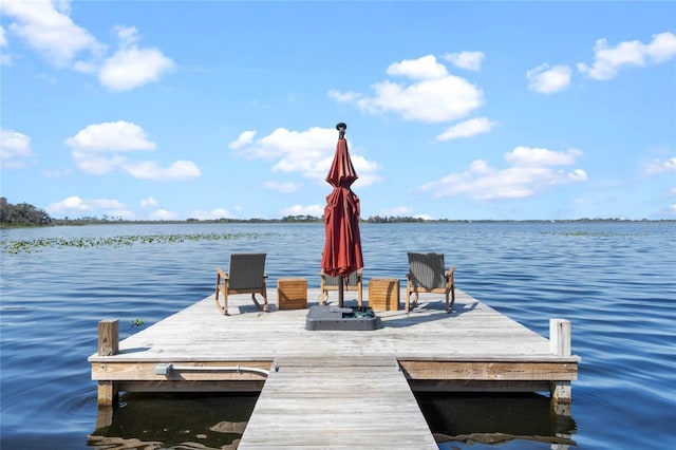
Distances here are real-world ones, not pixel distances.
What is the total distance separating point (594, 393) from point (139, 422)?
6.00m

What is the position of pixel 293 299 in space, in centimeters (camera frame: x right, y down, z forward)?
(-80, 132, 879)

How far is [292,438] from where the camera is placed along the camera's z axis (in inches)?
147

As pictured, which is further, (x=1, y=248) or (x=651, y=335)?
(x=1, y=248)

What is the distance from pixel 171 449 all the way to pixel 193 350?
1.24 m

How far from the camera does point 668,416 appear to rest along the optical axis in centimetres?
619

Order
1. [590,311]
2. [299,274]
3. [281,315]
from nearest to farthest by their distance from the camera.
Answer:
1. [281,315]
2. [590,311]
3. [299,274]

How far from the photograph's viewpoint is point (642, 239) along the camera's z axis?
53.0m

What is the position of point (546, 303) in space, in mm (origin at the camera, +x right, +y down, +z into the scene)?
(5717, 2157, 13586)

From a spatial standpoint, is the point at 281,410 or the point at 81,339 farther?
the point at 81,339

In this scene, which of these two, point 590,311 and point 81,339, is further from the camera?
point 590,311

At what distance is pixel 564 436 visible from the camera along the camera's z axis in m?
5.58

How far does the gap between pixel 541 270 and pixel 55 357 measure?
18.7 m

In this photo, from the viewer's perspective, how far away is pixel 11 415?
624 centimetres

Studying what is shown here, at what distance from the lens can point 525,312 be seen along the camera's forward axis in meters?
12.5

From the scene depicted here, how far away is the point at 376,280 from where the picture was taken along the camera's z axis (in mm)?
8766

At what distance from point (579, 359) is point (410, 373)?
2.02 meters

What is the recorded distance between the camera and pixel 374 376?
5.14 meters

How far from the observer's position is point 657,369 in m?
7.98

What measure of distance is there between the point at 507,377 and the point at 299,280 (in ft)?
13.7

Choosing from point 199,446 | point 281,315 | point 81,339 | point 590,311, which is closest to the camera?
point 199,446

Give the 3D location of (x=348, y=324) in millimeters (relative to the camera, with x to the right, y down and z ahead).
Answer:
(144, 1430, 7102)

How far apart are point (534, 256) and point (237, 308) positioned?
24.2 meters
